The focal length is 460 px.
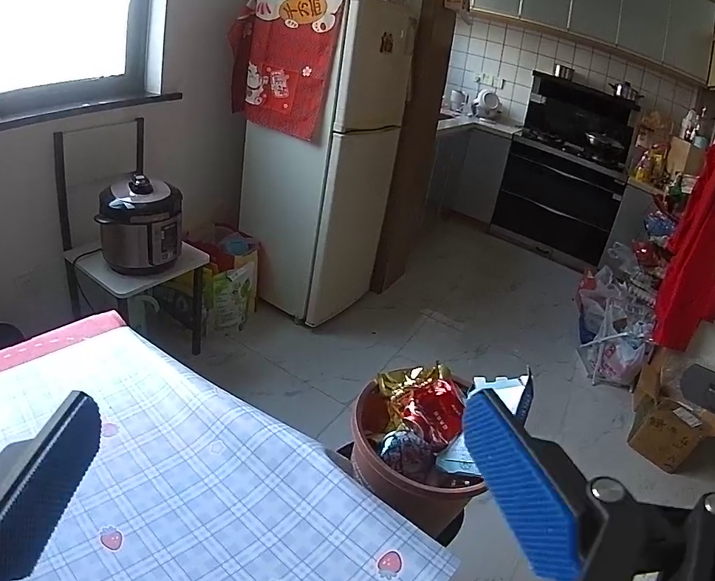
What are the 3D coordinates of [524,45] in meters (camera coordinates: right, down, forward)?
(1.432, -1.940, 3.147)

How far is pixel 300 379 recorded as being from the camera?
1.698 meters

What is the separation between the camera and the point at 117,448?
0.475 metres

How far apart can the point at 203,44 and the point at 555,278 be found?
8.429 ft

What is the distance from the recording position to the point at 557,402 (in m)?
1.845

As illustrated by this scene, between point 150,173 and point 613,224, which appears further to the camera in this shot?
point 613,224

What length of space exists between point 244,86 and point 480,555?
188.5 centimetres

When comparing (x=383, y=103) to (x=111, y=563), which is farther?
(x=383, y=103)

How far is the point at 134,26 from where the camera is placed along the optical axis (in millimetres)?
1372

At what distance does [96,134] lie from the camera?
4.261 feet

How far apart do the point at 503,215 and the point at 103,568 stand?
10.995ft

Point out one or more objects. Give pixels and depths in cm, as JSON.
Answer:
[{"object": "plaid tablecloth", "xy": [151, 506], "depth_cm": 42.3}]

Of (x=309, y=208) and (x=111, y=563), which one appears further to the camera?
(x=309, y=208)

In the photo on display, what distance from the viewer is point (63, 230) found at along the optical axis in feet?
4.361

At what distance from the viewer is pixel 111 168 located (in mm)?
1412

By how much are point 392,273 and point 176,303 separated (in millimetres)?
1138

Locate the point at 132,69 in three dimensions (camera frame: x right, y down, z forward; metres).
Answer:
(-0.847, -0.866, 1.457)

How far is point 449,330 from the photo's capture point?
2179 mm
